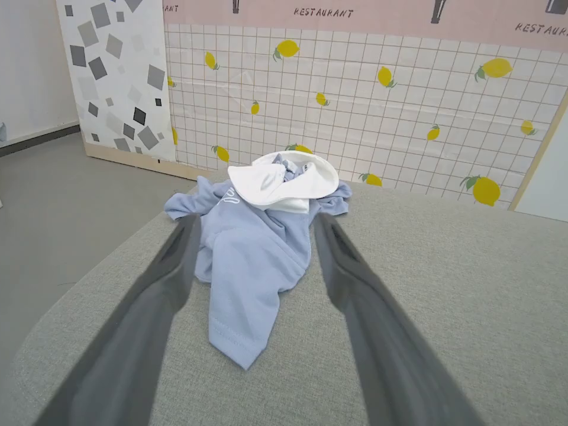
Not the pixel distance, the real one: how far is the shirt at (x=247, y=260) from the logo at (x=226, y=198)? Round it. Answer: ~9 cm
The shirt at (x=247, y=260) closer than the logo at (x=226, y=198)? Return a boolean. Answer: True
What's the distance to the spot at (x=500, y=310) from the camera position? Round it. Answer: I'd say 31 cm.
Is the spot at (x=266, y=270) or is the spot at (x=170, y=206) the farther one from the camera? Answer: The spot at (x=170, y=206) is further.
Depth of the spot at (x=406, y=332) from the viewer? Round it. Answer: That's 7 cm.
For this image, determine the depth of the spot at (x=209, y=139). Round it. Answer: 114 cm or so.
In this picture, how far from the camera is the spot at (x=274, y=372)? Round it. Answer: 24 cm or so.
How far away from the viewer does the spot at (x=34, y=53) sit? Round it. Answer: Close to 128 cm.
